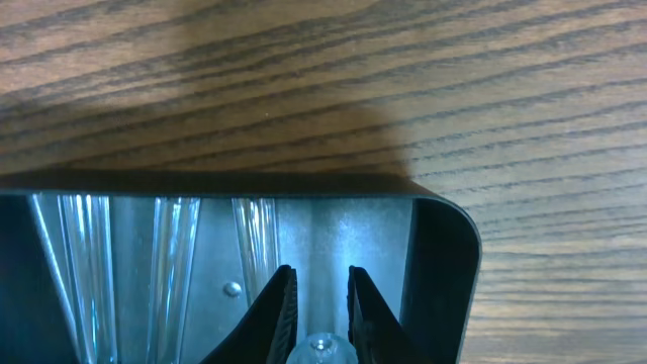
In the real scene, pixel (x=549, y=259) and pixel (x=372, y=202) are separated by 8.9 cm, point to point.
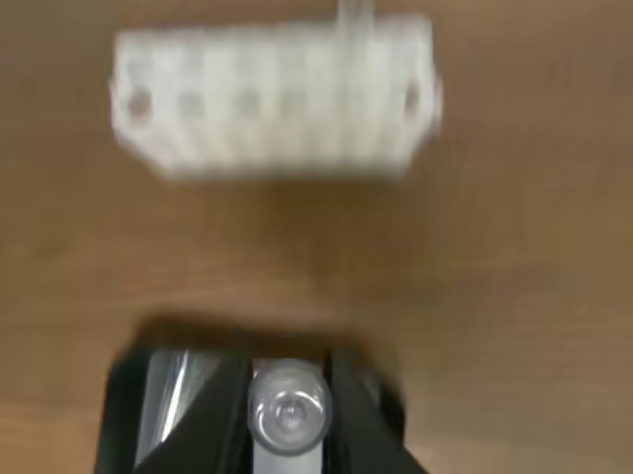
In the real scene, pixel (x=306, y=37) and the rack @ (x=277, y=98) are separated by 3.9 cm, point to point.
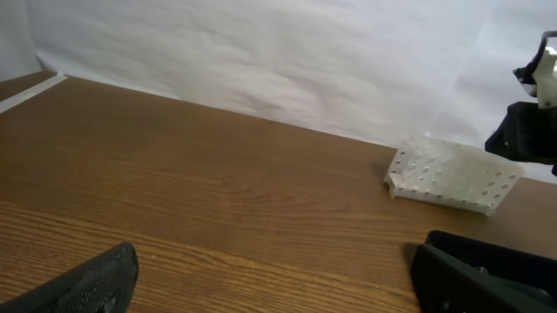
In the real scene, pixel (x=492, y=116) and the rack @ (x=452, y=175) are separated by 24.9 cm, point to point.
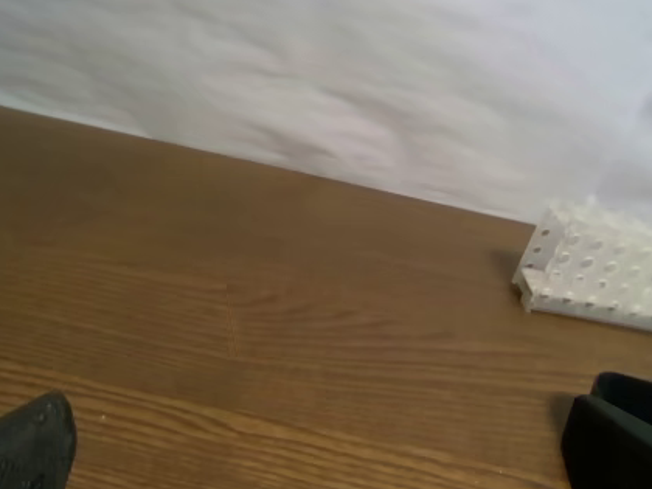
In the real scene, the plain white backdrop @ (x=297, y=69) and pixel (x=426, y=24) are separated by 15.0 cm, point to point.
